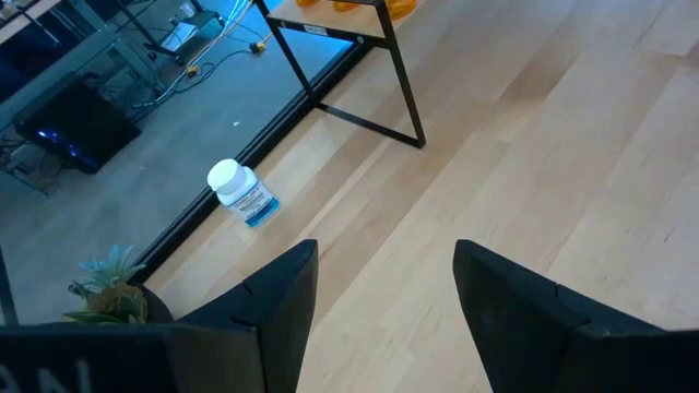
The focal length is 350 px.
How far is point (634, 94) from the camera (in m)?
0.36
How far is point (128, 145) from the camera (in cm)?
253.8
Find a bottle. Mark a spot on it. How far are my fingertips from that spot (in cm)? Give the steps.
Where the fingertips would meet: pixel (385, 261), depth: about 11.0 cm
Bottle: pixel (246, 197), depth: about 40.8 cm
Ahead = object depth - fingertip depth = 40.8 - 11.0 = 29.8 cm
Right of the fingertips: about -13.3 cm
Down from the fingertips: about -2.2 cm
Total distance = sqrt(ahead^2 + right^2 + down^2) = sqrt(29.8^2 + (-13.3)^2 + (-2.2)^2) = 32.7 cm
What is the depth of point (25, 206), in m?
2.58
